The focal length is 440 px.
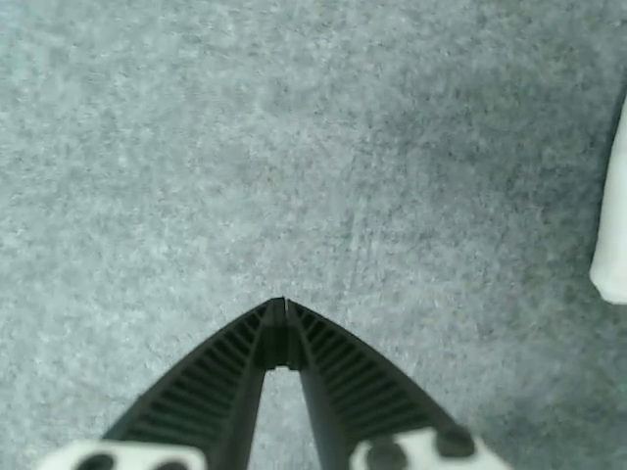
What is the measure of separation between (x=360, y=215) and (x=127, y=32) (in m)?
0.17

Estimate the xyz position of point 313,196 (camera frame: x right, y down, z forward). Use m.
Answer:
(0.001, -0.023, 0.248)

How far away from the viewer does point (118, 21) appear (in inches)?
9.75

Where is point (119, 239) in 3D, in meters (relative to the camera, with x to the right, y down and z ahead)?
(-0.113, 0.002, 0.260)

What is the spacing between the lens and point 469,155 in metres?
0.24

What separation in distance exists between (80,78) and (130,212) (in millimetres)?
81

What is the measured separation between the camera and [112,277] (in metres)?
0.26

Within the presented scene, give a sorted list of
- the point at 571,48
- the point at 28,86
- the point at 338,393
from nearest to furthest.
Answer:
1. the point at 338,393
2. the point at 571,48
3. the point at 28,86

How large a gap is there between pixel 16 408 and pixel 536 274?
0.32 m

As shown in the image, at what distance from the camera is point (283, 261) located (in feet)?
0.83

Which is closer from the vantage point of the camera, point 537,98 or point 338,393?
point 338,393

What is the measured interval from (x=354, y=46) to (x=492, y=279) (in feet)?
0.48

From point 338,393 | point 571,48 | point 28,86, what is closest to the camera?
point 338,393

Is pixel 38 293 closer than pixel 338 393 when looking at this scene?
No

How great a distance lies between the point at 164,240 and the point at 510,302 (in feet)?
0.65

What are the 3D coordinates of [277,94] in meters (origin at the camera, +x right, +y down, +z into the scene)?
(-0.019, -0.078, 0.243)

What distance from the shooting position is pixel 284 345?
0.12 m

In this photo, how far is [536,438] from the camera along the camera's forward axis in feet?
0.83

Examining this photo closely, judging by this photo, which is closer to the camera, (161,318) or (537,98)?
(537,98)

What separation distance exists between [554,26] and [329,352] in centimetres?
22.0

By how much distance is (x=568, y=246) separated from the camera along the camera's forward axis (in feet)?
0.79

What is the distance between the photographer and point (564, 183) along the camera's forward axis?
23.6 cm

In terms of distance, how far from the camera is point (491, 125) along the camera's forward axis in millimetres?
236
